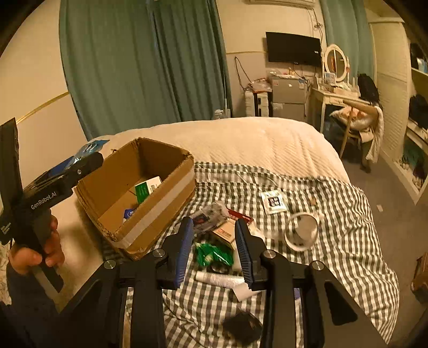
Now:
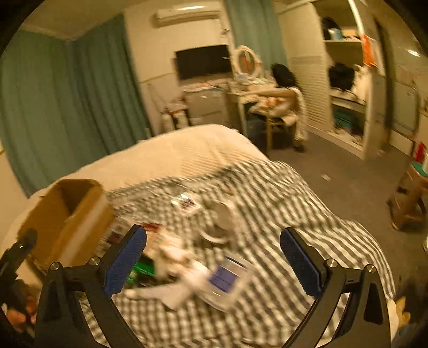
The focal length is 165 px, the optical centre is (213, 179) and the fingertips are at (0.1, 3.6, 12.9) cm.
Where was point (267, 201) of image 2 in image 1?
[343, 225]
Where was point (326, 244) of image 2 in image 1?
[371, 282]
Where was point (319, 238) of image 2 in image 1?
[368, 275]
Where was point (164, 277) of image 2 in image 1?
[238, 269]
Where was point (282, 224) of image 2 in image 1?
[347, 252]
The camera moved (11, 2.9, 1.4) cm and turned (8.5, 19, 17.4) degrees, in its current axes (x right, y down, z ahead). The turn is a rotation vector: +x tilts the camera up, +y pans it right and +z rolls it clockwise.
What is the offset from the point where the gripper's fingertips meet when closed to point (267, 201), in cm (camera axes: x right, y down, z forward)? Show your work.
In image 1: (343, 225)
Lens distortion: too large to triangulate
Depth by eye: about 36.4 cm
Right of the camera: about 12.4 cm
Down from the camera: about 5.1 cm
From the fingertips = (right, down, depth) - fingertips = (12.4, 5.1, 36.4) - (0.1, 3.6, 12.9) = (12.3, 1.5, 23.5) cm
Is that point where the fingertips would close? no
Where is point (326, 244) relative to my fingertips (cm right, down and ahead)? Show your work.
In image 1: (371, 282)
Lens distortion: too large to triangulate
Depth by eye: about 22.2 cm
Right of the camera: about 19.6 cm
Down from the camera: about 11.3 cm
From the fingertips = (right, down, depth) - fingertips = (19.6, 11.3, 22.2) - (0.1, 3.6, 12.9) = (19.5, 7.7, 9.3) cm
Is that point where the fingertips would close? no
